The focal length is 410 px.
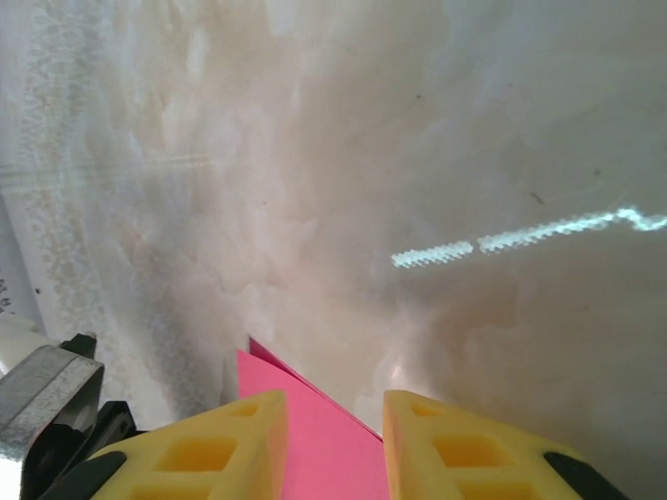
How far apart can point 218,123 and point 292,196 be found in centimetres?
4.1

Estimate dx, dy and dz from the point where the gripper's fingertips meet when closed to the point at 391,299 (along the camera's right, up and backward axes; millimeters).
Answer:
(13, 25, -3)

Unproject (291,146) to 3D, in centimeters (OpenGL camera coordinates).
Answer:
(-1.1, 2.9, -10.9)

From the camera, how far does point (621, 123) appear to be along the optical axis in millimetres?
57

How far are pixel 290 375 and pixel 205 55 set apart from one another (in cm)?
10.7

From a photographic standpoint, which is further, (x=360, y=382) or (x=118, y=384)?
(x=118, y=384)

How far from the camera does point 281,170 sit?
0.115 meters

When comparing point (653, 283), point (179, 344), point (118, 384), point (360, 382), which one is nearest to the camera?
point (653, 283)

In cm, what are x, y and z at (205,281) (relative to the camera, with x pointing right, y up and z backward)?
(-5.2, -1.1, -16.7)

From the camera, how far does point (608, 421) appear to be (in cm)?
6.8

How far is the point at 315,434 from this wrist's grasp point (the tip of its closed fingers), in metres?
0.049

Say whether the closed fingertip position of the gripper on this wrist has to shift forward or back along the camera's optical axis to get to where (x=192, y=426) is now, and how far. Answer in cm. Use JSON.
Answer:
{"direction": "back", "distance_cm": 2.2}

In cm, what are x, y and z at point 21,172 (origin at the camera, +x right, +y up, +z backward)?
(-34.5, 9.1, -44.7)

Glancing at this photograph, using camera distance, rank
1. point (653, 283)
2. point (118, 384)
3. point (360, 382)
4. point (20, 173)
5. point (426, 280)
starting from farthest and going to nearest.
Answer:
point (20, 173) > point (118, 384) > point (360, 382) > point (426, 280) > point (653, 283)

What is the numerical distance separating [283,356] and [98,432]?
10.1 cm

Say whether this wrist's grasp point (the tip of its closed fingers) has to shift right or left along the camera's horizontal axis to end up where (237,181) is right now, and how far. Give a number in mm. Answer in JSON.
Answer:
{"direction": "left", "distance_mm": 32}

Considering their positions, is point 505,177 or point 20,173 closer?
point 505,177

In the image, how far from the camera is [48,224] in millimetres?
400

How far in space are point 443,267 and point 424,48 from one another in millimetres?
42

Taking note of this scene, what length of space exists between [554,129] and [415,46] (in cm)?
3.1

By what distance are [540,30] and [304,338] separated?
0.097m

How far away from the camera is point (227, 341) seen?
166mm

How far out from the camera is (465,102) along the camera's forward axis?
7.3 centimetres

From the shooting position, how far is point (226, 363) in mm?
172

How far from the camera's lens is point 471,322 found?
3.24 inches

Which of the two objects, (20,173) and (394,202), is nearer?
(394,202)

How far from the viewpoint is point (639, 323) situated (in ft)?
0.201
